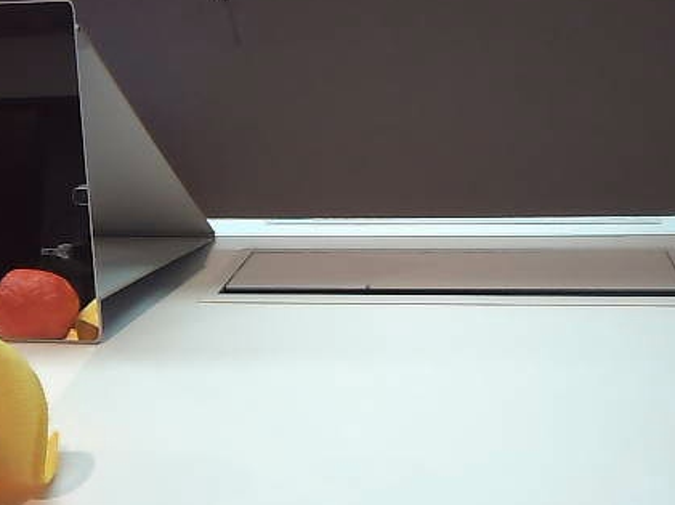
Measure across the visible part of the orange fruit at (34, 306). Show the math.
Real size: about 5.0 cm
Endpoints: (34, 270), (34, 339)
Size in pixels = 339 - 270 = 69 px
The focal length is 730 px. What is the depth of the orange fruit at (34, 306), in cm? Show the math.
Distance from the camera = focal length * real size / size in pixels = 730 * 5.0 / 69 = 52.9 cm
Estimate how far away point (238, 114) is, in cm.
65.8
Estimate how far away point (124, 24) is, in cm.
62.9
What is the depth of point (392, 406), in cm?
43.0
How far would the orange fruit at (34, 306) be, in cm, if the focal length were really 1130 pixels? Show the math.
Distance from the camera = focal length * real size / size in pixels = 1130 * 5.0 / 69 = 81.9 cm
